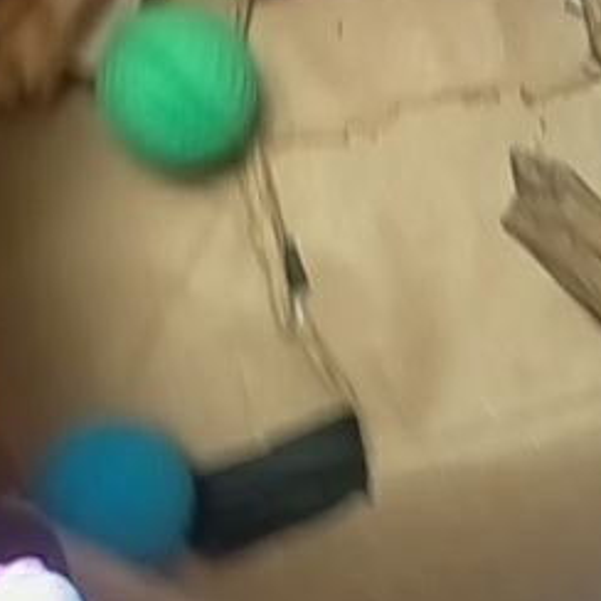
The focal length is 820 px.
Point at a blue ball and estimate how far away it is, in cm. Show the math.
Pixel: (114, 486)
Edge pixels: (40, 461), (192, 512)
Apparent size = √((192 - 40)² + (512 - 461)²) = 160 px
Real size ≈ 3.9 cm
Distance = focal length · real size / apparent size = 820 · 3.9 / 160 = 20.0 cm
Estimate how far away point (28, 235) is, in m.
0.225
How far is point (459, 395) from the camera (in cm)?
22.4
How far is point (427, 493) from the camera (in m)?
0.218
